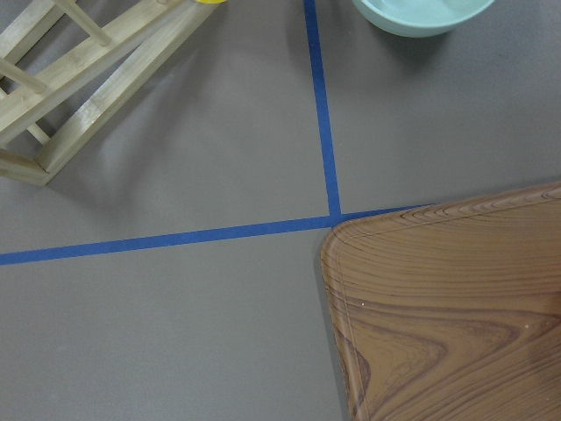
* **camera-to-pixel 102,234 distance (mm):** 360
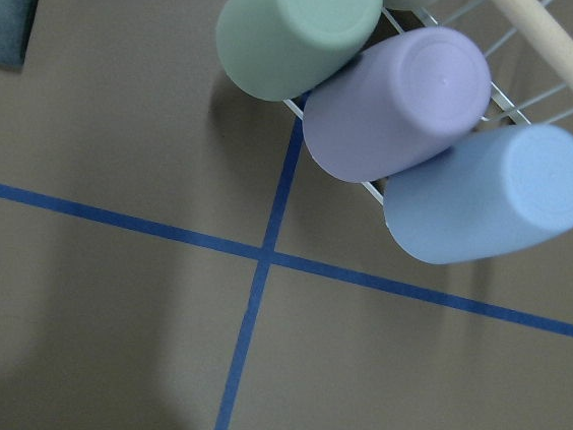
* **camera-to-pixel 76,406 distance (mm):** 351
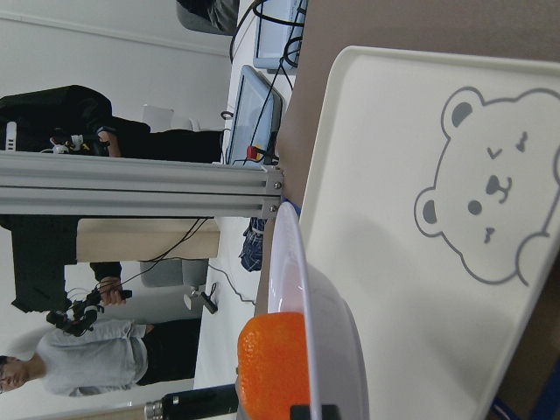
* **camera-to-pixel 312,186 distance (mm):** 442
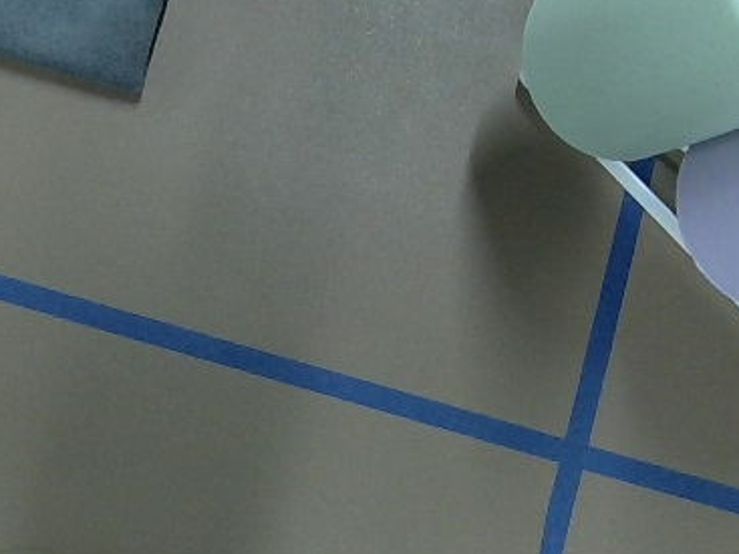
* **camera-to-pixel 383,496 distance (mm):** 377
